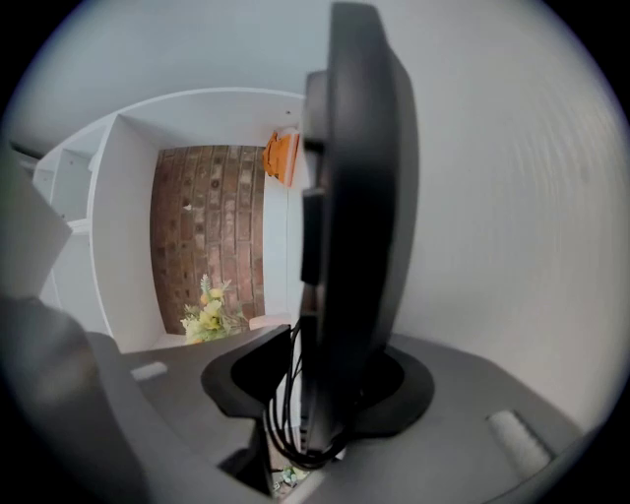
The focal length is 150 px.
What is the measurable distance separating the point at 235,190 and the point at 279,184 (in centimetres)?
18.5

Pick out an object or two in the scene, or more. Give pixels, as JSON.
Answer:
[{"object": "keyboard", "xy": [353, 197]}]

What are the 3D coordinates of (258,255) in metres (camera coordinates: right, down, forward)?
(-0.224, 0.007, 0.548)

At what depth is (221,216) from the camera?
48.8cm

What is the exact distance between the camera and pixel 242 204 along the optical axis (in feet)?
1.667

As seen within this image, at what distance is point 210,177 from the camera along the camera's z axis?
454 millimetres

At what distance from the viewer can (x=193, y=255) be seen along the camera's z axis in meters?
0.464

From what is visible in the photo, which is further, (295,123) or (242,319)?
(242,319)

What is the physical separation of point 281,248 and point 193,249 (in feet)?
1.122

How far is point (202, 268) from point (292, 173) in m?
0.468

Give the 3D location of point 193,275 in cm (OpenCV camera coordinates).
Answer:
(-46.9, 8.2, 47.0)

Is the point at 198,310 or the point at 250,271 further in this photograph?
the point at 250,271

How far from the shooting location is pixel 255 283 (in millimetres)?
554

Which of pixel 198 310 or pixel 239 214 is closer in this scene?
pixel 198 310

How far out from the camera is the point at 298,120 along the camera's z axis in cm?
30.5

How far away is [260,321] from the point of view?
0.399 meters

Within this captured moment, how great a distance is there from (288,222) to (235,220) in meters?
0.227

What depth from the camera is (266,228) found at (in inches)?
18.22
